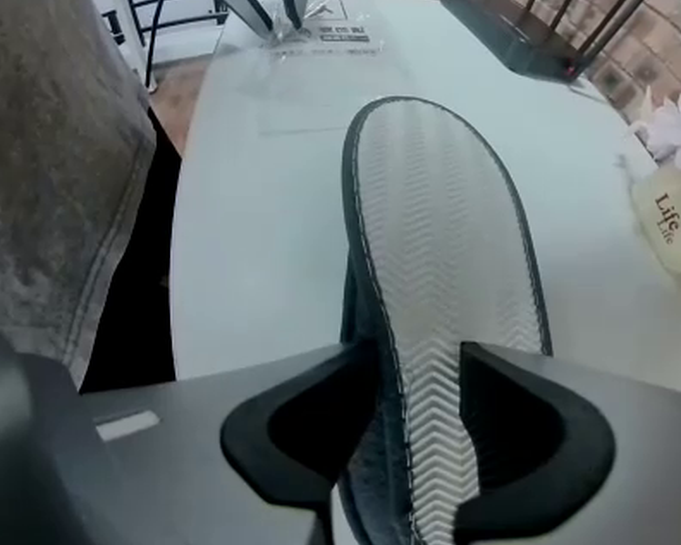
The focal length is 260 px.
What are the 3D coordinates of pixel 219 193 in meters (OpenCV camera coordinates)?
(-0.079, -0.047, 0.161)

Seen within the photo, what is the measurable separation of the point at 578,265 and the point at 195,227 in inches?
10.66

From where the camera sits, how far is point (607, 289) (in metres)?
0.143

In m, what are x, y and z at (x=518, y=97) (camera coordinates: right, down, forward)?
(0.197, -0.198, 0.205)

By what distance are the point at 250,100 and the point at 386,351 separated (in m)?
0.208

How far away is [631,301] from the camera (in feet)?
0.455

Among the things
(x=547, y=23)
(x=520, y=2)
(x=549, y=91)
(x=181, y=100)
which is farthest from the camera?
(x=181, y=100)

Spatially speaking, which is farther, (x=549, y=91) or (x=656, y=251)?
(x=549, y=91)

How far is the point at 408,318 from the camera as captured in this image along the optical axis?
0.384ft

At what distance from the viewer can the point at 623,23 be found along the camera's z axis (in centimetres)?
9.8

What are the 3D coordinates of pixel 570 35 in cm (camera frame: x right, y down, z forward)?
(42.5, -45.4, 23.6)

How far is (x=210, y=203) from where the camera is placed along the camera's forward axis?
0.159 m

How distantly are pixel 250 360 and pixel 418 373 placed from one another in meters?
0.082

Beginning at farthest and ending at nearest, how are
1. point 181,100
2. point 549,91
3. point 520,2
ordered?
point 181,100
point 520,2
point 549,91

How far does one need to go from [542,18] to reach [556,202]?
0.549 metres

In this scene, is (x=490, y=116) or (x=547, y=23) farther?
(x=547, y=23)

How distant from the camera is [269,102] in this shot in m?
0.185

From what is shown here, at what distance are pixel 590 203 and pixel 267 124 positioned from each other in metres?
0.297

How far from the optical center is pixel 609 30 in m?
0.119

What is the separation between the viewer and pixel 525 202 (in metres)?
0.165

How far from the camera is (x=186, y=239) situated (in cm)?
15.2

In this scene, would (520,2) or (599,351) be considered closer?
(599,351)

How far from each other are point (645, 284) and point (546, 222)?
135 millimetres
